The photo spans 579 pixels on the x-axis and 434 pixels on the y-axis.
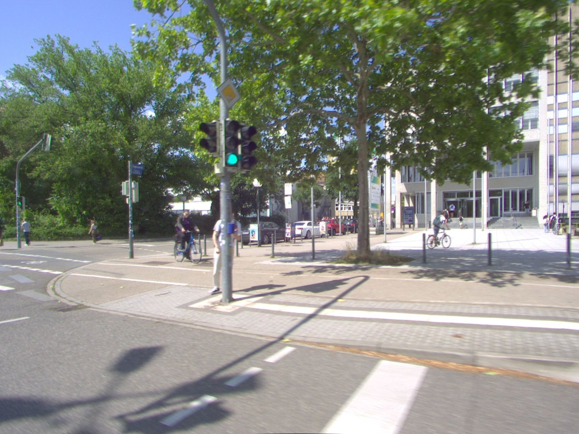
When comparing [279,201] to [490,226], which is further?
[279,201]

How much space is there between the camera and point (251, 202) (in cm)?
5323

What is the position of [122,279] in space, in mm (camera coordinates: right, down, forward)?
(-4404, 1603, 9460)

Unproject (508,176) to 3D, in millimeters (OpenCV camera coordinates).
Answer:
(26725, -4717, 42953)

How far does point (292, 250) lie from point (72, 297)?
1123 centimetres

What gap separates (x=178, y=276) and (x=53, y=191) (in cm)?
3123

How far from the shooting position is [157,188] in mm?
38376

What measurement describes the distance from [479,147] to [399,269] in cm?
352

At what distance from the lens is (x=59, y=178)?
108 ft

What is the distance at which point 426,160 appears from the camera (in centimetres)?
1386

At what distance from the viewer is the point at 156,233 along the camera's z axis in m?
32.7

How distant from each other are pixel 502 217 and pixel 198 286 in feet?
148

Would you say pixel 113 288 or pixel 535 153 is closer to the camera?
pixel 113 288

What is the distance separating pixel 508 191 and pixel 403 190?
1390 cm

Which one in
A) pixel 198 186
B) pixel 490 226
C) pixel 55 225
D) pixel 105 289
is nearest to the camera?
pixel 105 289

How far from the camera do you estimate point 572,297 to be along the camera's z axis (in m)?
5.30

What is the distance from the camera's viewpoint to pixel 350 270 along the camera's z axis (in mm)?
8883

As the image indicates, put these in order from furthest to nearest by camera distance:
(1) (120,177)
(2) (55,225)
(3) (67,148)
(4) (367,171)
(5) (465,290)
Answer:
(1) (120,177) > (2) (55,225) > (3) (67,148) > (4) (367,171) > (5) (465,290)

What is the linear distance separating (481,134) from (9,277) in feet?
42.2

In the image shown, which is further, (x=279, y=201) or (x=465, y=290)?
(x=279, y=201)

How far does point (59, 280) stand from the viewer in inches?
377

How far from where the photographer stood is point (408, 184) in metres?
48.8

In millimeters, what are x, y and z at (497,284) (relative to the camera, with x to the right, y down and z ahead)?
(3894, 1210, 6566)
